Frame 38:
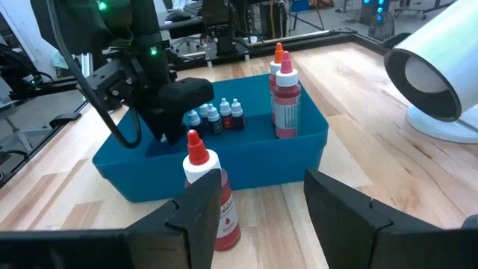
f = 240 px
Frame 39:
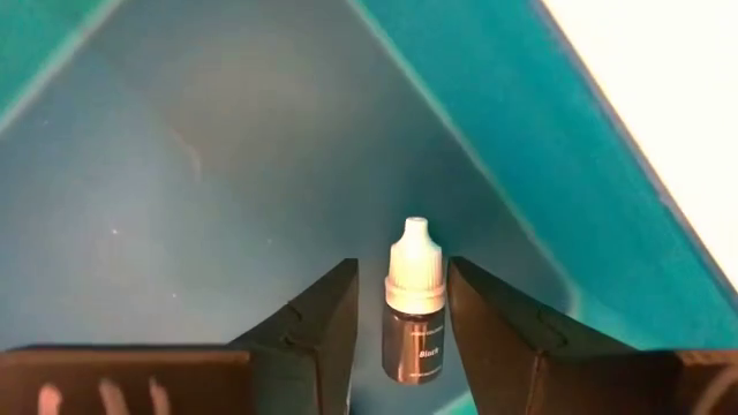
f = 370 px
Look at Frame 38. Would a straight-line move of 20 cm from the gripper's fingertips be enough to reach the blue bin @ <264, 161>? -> Yes.
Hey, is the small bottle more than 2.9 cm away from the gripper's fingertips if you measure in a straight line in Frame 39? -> No.
